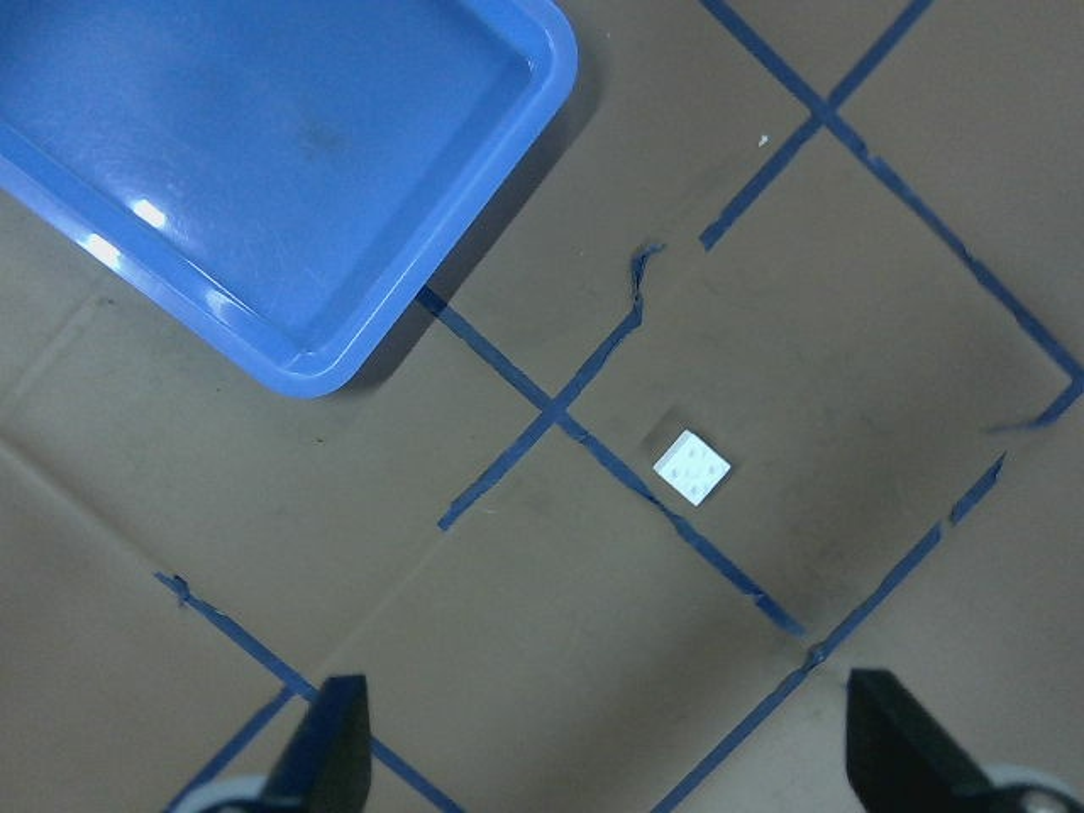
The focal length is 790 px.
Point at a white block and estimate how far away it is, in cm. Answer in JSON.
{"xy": [690, 464], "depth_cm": 47.4}
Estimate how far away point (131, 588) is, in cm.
49.3
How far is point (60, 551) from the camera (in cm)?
48.9
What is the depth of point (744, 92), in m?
0.464
